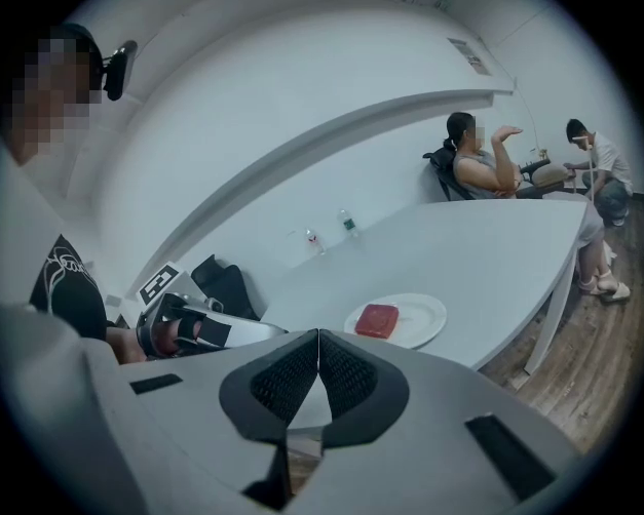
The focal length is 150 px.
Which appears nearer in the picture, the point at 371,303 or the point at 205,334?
the point at 205,334

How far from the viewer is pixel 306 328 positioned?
36.0 centimetres

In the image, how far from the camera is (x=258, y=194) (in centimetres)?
97.3

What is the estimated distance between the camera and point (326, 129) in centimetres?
82.3

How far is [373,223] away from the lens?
3.422 ft

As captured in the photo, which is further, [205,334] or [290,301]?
[290,301]

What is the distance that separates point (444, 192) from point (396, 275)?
2.872 feet

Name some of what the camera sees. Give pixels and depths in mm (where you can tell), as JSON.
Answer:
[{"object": "meat", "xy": [377, 320], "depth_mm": 242}, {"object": "tabletop", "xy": [475, 248]}, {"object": "white plate", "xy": [425, 308], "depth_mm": 220}]

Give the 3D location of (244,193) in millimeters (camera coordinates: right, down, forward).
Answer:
(-533, -445, 967)

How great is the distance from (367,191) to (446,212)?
561 mm

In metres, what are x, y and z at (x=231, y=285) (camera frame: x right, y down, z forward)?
(-0.660, 0.206, 1.033)

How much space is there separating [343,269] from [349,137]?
0.911m

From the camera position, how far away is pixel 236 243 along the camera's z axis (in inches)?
41.50

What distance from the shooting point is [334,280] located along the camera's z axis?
0.544 meters

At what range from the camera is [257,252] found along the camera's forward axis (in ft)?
3.533

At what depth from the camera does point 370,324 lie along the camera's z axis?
0.796 feet

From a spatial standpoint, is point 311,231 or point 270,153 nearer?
point 270,153

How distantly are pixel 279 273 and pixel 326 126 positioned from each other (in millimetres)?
1037
